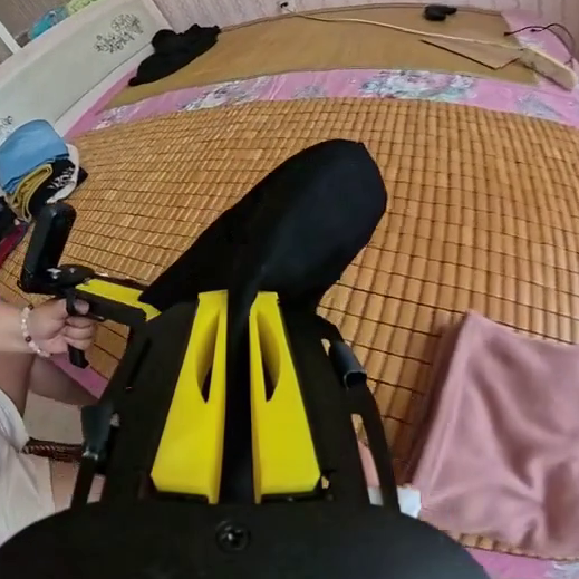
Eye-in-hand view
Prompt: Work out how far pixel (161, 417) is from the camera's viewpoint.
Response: About 0.066 m.

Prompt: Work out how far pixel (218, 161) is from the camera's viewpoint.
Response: About 0.644 m.

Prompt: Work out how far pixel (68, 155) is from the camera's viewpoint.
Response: About 0.741 m.

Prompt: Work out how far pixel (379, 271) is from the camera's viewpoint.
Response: About 0.419 m.

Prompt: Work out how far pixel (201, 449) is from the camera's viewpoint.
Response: About 0.061 m.

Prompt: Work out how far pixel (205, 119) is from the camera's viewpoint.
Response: About 0.768 m.

